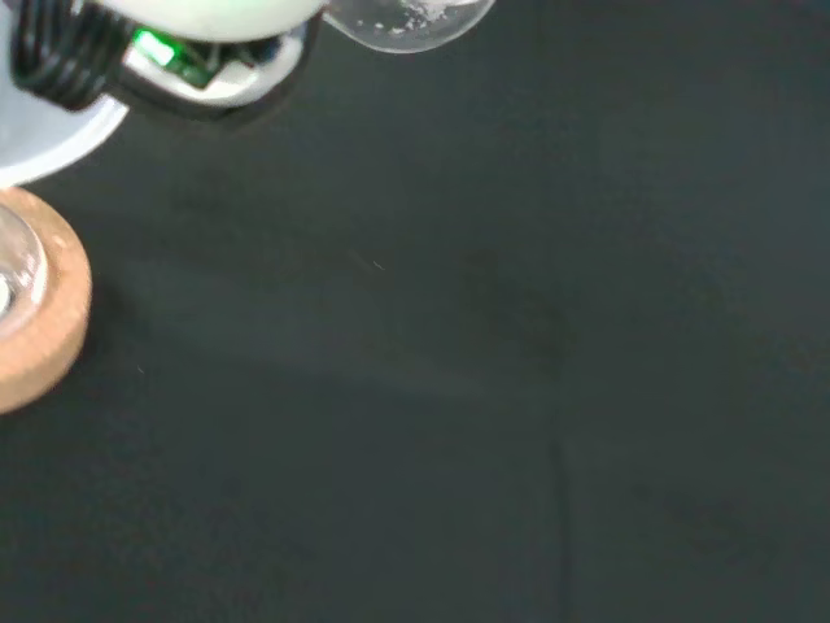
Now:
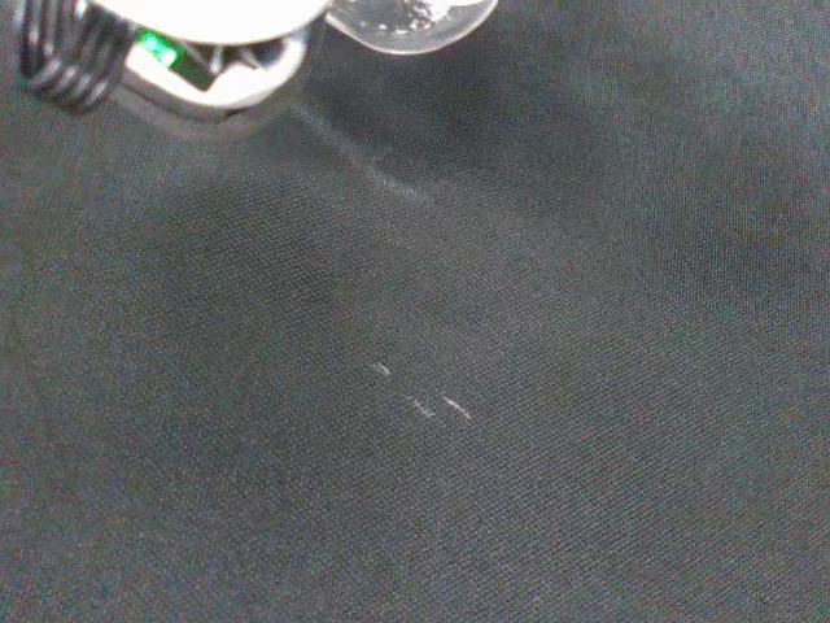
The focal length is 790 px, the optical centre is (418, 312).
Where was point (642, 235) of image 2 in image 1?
[450, 209]
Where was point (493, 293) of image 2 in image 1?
[395, 227]
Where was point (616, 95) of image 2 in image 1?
[437, 156]
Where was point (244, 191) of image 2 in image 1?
[301, 187]
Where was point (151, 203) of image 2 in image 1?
[269, 190]
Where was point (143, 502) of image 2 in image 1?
[282, 288]
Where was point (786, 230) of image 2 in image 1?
[506, 209]
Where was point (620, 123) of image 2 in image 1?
[439, 167]
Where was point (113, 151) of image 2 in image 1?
[253, 171]
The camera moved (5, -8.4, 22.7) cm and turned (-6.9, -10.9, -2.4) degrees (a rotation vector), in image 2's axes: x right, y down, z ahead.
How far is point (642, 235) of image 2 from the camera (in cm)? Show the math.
Match in image 1: (450, 209)
Lens distortion: small
Without the rotation = (450, 209) rotated by (6.9, 10.9, 2.4) degrees = (613, 111)
Parallax in y = 111 - 235 = -124 px
Pixels from centre = 111 - 312 = -201 px
Depth = (focal length * move down - pixels from centre * move ahead) / parallax = (790 * (-8.4) - (-201) * 22.7) / (-124) = (-6636 - (-4562.7)) / (-124) = -2073.3 / (-124) = 16.7 cm
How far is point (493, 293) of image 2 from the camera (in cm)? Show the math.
Match in image 1: (395, 227)
Lens distortion: small
Without the rotation = (395, 227) rotated by (6.9, 10.9, 2.4) degrees = (553, 129)
Parallax in y = 129 - 293 = -164 px
Pixels from centre = 129 - 312 = -183 px
Depth = (focal length * move down - pixels from centre * move ahead) / parallax = (790 * (-8.4) - (-183) * 22.7) / (-164) = (-6636 - (-4154.1)) / (-164) = -2481.9 / (-164) = 15.1 cm
